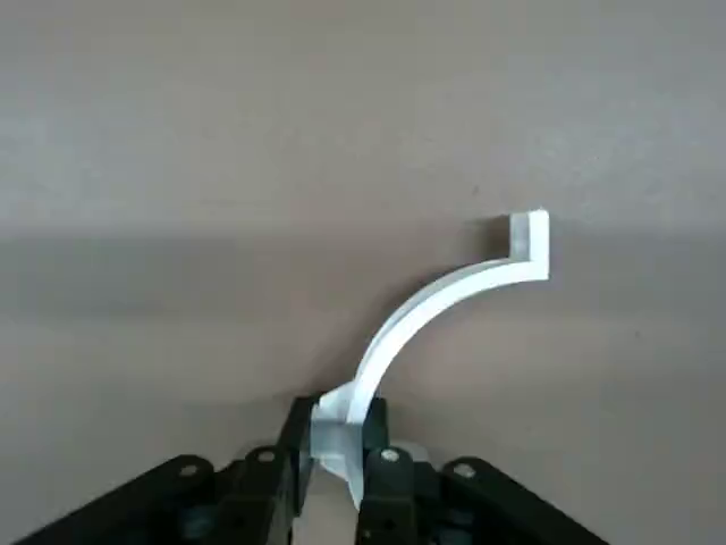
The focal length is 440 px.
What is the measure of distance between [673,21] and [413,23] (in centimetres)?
9.0

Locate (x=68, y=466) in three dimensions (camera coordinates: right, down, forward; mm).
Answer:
(-111, 70, 163)

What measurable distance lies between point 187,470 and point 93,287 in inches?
3.53

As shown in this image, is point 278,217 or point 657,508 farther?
point 657,508

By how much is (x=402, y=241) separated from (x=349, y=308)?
0.100ft

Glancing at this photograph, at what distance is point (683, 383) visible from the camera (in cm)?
16.7

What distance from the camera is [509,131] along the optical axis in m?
0.15

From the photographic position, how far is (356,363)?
16.5cm

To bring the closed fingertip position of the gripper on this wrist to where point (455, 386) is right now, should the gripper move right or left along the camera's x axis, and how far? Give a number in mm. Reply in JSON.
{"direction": "right", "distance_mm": 42}

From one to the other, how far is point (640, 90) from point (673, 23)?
2.4cm

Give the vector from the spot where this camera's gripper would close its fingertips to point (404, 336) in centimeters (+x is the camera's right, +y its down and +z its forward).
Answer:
(2.1, -3.2, -1.4)

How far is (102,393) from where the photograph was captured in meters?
0.16

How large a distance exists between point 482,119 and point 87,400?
174mm

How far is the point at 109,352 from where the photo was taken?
15.8 centimetres

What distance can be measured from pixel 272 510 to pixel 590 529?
0.488 feet

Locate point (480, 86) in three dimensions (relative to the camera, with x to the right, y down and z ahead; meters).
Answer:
(0.039, -0.065, 0.148)

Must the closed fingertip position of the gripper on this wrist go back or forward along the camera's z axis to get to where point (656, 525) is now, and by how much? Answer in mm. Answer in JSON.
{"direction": "forward", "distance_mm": 19}

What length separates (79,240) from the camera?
0.512ft

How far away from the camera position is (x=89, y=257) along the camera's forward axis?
0.16m

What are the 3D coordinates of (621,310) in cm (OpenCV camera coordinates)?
(9.5, 1.2, 16.3)

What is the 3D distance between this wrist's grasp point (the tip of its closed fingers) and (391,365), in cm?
2.8

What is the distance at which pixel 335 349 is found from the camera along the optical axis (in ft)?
0.54

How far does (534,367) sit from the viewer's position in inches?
6.38
